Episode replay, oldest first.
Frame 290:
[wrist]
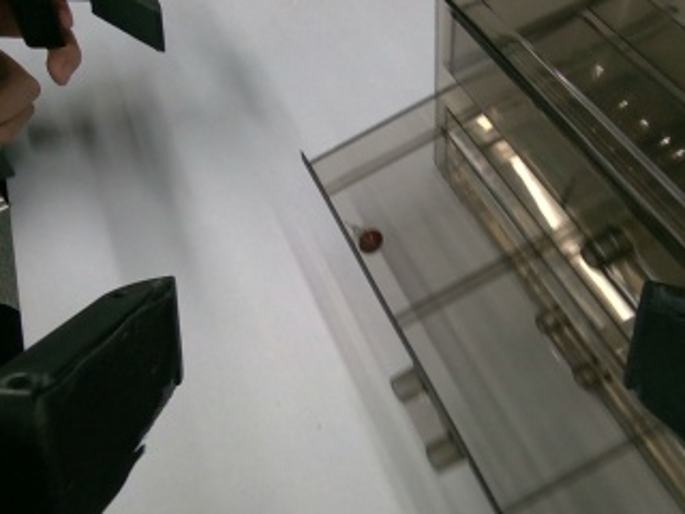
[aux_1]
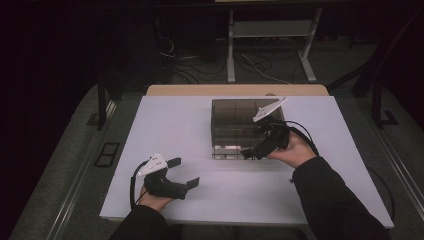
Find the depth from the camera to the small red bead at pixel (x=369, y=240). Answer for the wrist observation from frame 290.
It's about 19.5 centimeters away.

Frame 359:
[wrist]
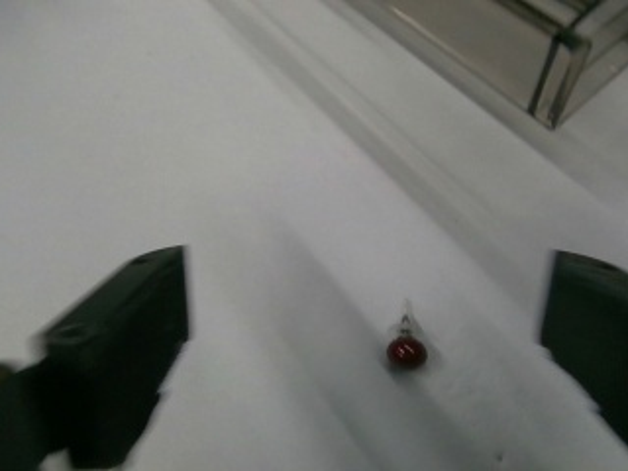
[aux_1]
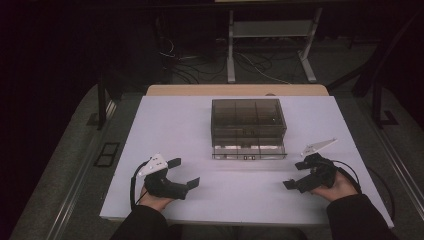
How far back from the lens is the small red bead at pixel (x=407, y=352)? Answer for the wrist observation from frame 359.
Looks like 11.8 centimeters.

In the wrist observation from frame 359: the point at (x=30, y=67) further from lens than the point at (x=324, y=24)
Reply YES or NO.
YES

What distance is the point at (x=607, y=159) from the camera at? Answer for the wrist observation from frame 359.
The point at (x=607, y=159) sits about 13.2 centimeters away.

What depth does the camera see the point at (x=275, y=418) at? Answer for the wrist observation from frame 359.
Looks like 12.9 centimeters.

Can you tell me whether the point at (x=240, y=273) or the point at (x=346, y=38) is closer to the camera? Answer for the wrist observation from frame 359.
The point at (x=240, y=273), by the look of it.

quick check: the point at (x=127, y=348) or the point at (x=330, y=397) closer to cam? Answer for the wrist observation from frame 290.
Should be the point at (x=127, y=348).

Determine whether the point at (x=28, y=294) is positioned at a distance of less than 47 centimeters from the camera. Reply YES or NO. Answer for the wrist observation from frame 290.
YES

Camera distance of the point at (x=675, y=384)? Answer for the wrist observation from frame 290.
Maybe 7.6 centimeters.

